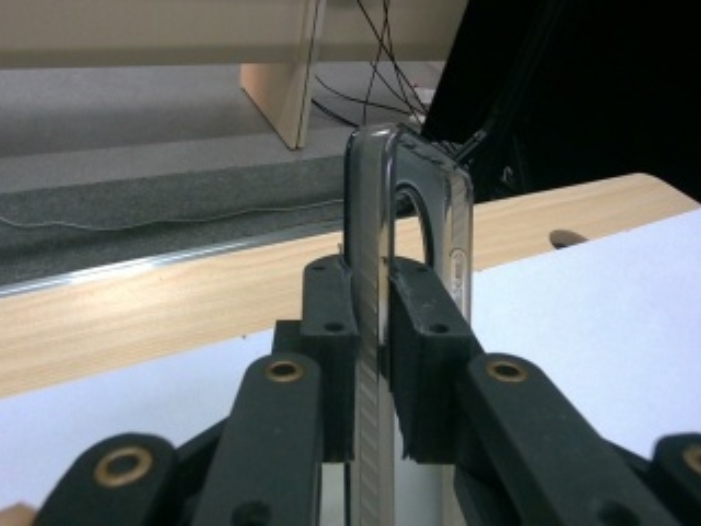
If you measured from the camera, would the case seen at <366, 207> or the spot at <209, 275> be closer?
the case seen at <366, 207>
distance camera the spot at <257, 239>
1.403 metres
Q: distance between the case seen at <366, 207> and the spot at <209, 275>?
0.295 metres
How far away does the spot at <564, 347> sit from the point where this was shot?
0.354 metres
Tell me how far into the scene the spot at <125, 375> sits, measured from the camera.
0.270 metres
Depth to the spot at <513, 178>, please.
1.524 metres
